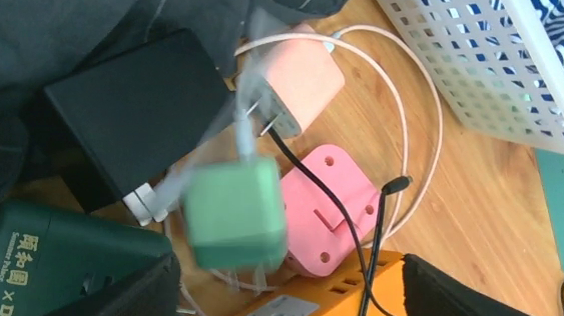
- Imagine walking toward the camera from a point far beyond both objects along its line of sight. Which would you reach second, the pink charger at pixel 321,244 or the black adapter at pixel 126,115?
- the black adapter
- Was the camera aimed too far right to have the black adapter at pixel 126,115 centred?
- yes
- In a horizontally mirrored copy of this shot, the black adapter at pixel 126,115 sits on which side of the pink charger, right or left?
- right
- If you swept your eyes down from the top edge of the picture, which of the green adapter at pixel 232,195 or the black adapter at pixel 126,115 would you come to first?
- the black adapter
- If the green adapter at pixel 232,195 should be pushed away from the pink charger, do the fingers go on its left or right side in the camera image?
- right
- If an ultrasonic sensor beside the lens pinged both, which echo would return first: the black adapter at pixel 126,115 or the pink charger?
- the black adapter
